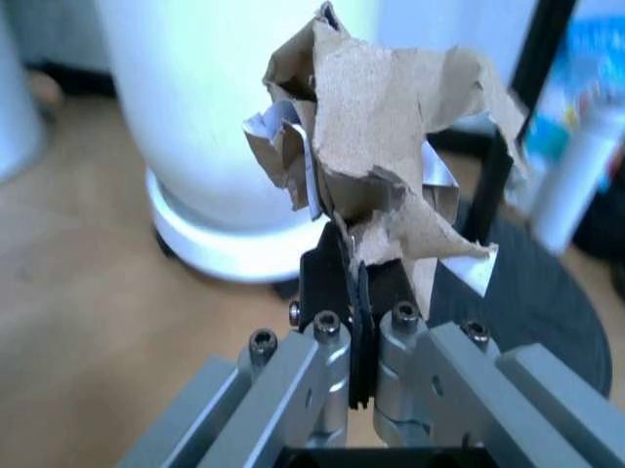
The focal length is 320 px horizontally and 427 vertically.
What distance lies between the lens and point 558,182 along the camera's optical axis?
0.577 meters

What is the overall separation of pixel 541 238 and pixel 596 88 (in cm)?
23.9

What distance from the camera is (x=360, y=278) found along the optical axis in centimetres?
11.1

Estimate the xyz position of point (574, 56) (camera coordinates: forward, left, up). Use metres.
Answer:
(0.645, -0.548, 0.282)

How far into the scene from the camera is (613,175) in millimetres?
585

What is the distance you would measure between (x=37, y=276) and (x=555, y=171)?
939mm

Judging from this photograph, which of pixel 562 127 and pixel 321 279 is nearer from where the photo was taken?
pixel 321 279

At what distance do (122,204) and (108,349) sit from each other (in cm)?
29.8

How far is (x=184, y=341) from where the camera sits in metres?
0.481

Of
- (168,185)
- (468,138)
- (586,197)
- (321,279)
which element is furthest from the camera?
(468,138)

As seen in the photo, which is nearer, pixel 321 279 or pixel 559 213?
pixel 321 279

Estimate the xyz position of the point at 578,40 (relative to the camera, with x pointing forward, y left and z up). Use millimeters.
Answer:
(649, -559, 308)

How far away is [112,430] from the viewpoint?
15.70 inches

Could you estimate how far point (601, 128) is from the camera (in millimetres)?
516

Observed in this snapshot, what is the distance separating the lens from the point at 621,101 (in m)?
0.510

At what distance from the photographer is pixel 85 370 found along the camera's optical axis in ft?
1.465

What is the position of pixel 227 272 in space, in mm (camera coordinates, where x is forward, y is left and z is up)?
(475, 121, -38)

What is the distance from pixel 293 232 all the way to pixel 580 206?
53.2cm

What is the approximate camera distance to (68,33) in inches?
37.65

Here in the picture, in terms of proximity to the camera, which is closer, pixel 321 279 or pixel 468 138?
pixel 321 279

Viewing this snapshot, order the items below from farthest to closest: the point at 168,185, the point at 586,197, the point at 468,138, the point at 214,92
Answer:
the point at 468,138 → the point at 586,197 → the point at 168,185 → the point at 214,92

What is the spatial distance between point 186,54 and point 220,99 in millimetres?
47

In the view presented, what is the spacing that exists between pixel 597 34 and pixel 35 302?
3.623ft
